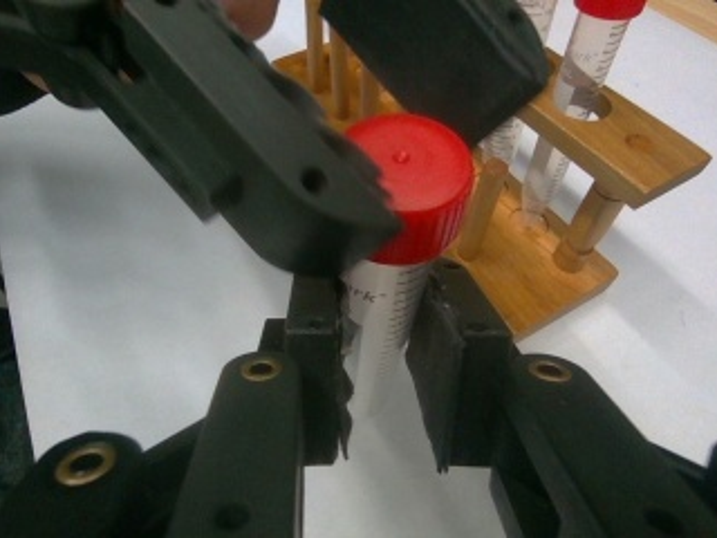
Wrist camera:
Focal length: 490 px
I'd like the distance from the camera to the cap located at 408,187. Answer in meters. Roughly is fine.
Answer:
0.07
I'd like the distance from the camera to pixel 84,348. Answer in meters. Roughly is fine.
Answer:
0.22
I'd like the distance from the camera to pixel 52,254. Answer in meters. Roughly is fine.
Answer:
0.25
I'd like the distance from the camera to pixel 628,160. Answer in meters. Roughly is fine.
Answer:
0.18
